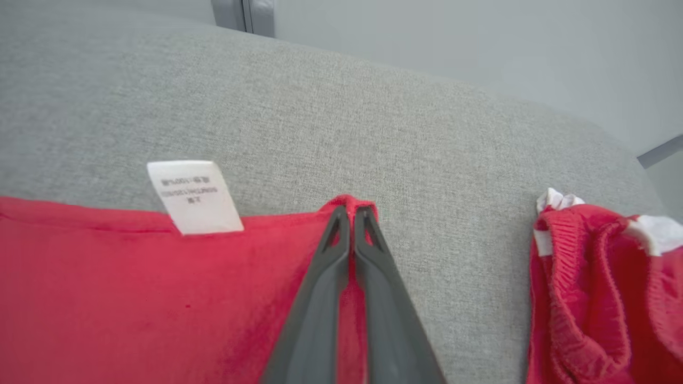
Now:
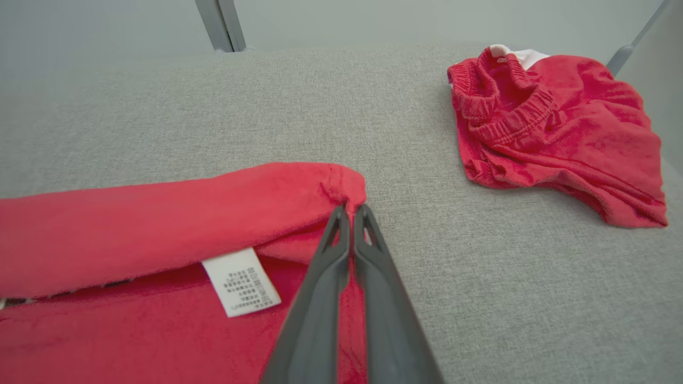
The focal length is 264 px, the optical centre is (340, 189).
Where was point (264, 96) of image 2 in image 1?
[242, 174]
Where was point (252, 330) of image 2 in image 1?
out of view
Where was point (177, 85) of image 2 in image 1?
[104, 100]
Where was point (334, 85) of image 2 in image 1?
[361, 175]
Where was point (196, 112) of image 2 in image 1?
[114, 185]
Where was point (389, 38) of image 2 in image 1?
[443, 42]
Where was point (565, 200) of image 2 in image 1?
out of view
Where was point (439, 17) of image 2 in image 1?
[513, 35]
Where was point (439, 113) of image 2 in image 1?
[508, 286]
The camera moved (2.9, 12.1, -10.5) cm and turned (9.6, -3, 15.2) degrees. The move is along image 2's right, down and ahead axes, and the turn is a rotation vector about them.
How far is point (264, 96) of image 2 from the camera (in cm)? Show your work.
Match in image 1: (242, 174)
Lens distortion: small
With the camera's turn undone = (242, 174) rotated by (-9.6, 3, -15.2) degrees = (262, 242)
Disparity in y = 242 - 96 = 146 px
Pixels from centre = 242 - 189 = 53 px
Depth = (focal length * move down - pixels from centre * move ahead) / disparity = (264 * 12.1 - 53 * (-10.5)) / 146 = (3194.4 - (-556.5)) / 146 = 3750.9 / 146 = 25.7 cm
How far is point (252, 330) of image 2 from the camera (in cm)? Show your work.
Match in image 1: out of view, so can't triangulate
Depth by eye ≈ 12.6 cm
